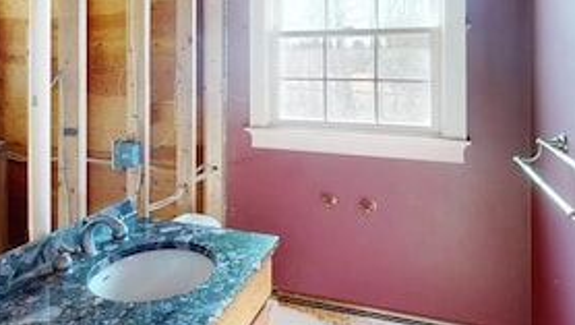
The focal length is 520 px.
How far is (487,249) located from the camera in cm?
255

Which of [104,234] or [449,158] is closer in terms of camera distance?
[104,234]

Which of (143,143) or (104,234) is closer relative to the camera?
(104,234)

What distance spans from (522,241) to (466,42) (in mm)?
934

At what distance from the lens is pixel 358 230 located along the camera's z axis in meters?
2.71

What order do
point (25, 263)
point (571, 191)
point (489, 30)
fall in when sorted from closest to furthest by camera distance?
point (25, 263), point (571, 191), point (489, 30)

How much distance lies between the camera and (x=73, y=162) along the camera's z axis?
170 centimetres

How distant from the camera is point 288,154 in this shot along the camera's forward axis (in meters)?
2.77

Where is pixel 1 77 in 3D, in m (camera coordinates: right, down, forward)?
(-1.98, -0.59, 3.32)

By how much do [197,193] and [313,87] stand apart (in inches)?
34.2

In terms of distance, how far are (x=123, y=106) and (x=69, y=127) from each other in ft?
4.63

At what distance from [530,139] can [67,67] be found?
1978 mm

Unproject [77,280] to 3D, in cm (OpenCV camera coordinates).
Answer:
(-58, 32, 138)

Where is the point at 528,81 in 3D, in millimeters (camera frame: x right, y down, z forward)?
(1038, -364, 2422)

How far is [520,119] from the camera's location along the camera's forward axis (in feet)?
8.06

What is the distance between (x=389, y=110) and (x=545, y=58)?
0.70m

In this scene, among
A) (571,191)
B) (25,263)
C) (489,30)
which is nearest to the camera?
(25,263)

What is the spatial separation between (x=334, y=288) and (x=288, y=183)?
590 mm

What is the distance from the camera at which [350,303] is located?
2765 millimetres

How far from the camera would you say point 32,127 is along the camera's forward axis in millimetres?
1511

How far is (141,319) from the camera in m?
1.17

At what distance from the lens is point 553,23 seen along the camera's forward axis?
2.07m

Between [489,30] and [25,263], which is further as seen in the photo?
[489,30]
